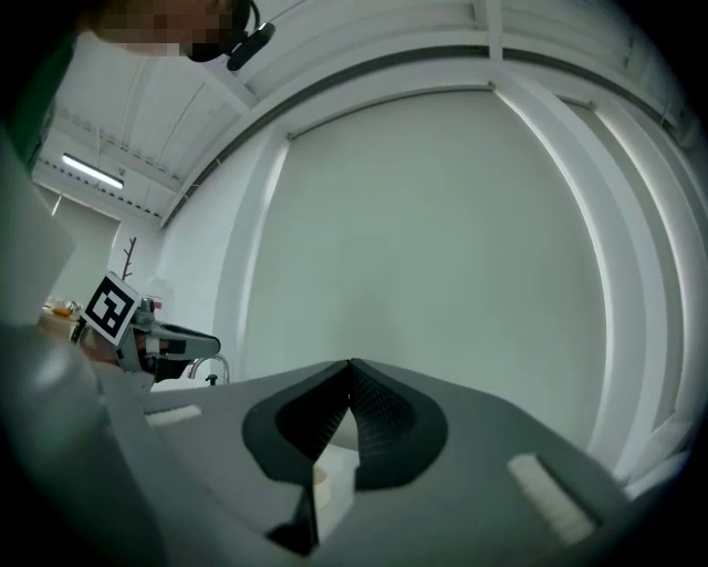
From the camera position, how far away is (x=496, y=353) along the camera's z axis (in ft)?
1.188

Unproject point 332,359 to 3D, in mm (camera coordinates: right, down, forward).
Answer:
(-70, 270, 530)

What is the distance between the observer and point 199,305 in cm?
73.1

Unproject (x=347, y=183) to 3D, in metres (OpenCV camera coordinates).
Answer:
(-0.024, -0.448, 0.718)

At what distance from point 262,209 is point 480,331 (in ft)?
3.926

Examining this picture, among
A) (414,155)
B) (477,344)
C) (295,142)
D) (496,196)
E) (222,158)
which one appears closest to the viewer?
(477,344)

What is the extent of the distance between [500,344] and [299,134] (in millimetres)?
1793

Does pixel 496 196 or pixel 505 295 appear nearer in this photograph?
pixel 505 295

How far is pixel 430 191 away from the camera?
1.830ft

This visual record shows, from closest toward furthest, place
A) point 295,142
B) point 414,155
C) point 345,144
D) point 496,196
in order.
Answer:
point 496,196
point 414,155
point 345,144
point 295,142

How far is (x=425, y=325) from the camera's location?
45.8 centimetres

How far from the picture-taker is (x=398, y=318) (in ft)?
1.612

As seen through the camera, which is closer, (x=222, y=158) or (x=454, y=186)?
(x=454, y=186)

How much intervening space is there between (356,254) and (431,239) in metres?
0.265

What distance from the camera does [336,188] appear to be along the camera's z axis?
2.410 feet

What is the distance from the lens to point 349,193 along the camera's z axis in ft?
2.292

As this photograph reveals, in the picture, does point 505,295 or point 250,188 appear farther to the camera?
point 250,188

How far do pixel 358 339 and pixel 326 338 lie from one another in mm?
118

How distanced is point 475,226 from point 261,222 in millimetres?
1050

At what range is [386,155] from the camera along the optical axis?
68.3 centimetres

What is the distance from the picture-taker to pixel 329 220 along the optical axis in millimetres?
696

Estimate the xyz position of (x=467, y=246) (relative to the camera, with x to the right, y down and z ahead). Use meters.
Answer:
(0.362, -0.105, 0.465)

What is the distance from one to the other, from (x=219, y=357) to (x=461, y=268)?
81.3cm
